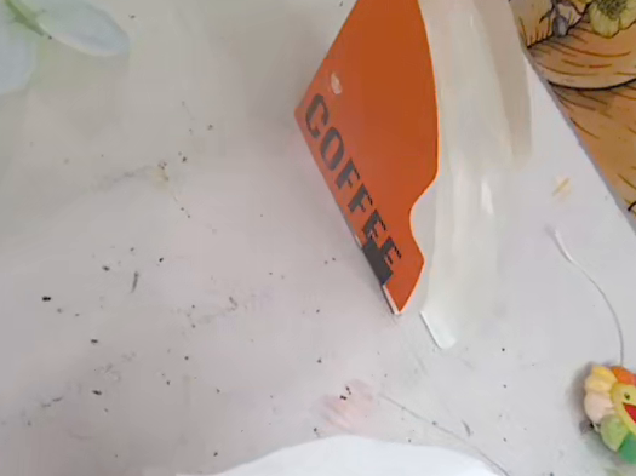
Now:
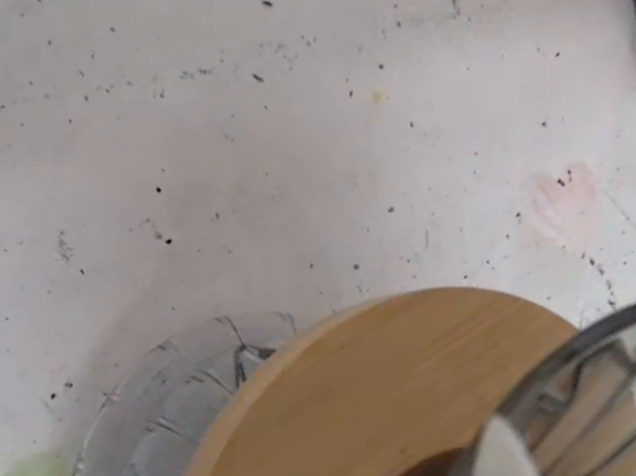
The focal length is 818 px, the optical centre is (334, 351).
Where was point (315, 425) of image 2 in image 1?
out of view
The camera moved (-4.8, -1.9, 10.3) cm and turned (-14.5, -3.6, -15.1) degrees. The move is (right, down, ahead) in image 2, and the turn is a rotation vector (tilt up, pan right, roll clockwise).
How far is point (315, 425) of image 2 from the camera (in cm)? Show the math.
Same point in image 1: out of view, so can't triangulate
Depth by eye: about 14.4 cm
